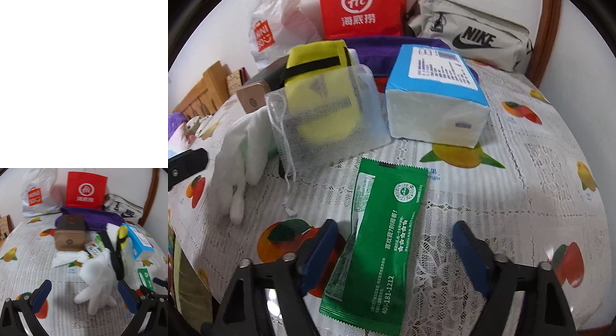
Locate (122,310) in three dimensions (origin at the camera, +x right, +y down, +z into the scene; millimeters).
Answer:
(83, 125, 123)

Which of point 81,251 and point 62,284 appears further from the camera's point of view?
point 81,251

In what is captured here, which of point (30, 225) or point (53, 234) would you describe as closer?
point (53, 234)

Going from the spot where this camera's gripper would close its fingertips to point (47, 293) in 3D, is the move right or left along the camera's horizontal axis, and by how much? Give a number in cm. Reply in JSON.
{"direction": "left", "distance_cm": 5.1}

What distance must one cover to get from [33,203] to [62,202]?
0.174m

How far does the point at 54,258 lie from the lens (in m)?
0.193

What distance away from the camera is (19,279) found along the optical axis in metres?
0.136

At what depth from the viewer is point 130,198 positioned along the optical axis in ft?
1.610

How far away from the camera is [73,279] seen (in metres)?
0.165

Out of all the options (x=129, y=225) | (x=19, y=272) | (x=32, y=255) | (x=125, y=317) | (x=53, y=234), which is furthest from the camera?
(x=129, y=225)

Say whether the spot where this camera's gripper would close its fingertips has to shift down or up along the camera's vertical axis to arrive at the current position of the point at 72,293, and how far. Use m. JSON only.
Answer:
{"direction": "down", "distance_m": 0.039}

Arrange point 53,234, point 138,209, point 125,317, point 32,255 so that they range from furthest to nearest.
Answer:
point 138,209, point 53,234, point 32,255, point 125,317

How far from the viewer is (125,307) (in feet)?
0.419

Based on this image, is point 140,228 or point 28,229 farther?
point 140,228

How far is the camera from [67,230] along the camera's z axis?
0.184 m

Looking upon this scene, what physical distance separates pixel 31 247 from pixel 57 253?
9.8 centimetres

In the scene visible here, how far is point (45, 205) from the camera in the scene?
335 mm

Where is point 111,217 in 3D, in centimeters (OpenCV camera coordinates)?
(17.8, -22.7, 45.9)

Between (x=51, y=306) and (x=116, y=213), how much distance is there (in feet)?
1.897

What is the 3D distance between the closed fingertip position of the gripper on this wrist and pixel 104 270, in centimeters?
3.6

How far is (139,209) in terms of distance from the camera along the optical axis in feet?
1.474

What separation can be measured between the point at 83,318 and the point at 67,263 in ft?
0.426

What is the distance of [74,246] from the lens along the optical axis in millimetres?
213

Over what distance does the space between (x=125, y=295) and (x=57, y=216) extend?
1.408ft

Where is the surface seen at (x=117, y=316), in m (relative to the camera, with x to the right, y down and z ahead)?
(0.070, 0.132, 0.113)

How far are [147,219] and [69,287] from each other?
89.5 cm

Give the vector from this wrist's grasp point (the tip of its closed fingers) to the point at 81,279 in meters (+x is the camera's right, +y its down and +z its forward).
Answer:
(-0.008, 0.016, 0.039)
